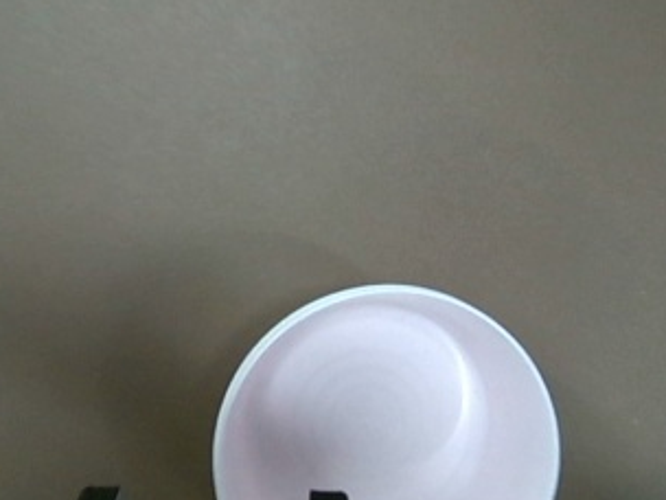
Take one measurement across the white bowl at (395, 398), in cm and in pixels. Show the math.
True span ≈ 13.0 cm
Edge pixels: (213, 449), (557, 449)
Apparent span = 557 − 213 = 344 px
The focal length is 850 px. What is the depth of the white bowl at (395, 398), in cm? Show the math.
Depth = focal length × true span / apparent span = 850 × 13.0 / 344 = 32.1 cm
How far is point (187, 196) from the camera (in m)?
0.34
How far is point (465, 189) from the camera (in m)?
0.34
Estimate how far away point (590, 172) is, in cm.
34.6
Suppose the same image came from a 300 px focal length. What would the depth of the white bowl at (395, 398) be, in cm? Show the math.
Depth = focal length × true span / apparent span = 300 × 13.0 / 344 = 11.3 cm
